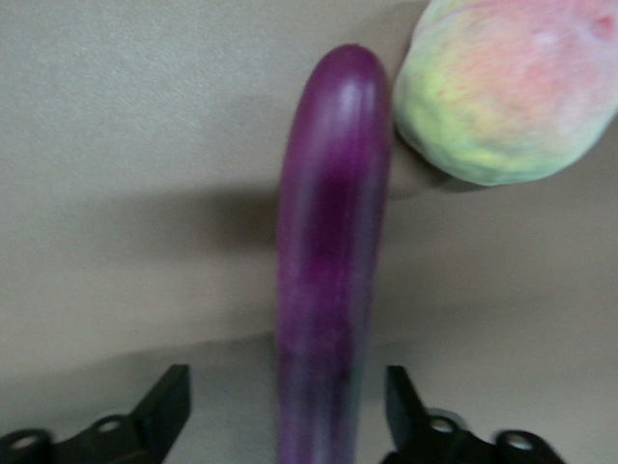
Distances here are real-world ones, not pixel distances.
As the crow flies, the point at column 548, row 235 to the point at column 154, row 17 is 21.2 cm.
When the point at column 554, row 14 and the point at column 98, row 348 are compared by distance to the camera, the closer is the point at column 554, row 14.
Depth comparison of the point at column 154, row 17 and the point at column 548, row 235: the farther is the point at column 548, row 235.
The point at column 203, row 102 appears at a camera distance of 15.2 cm.
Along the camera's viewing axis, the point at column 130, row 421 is 11.2 cm out.
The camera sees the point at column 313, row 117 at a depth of 12.5 cm.
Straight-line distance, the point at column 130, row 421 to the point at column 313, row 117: 11.1 cm.
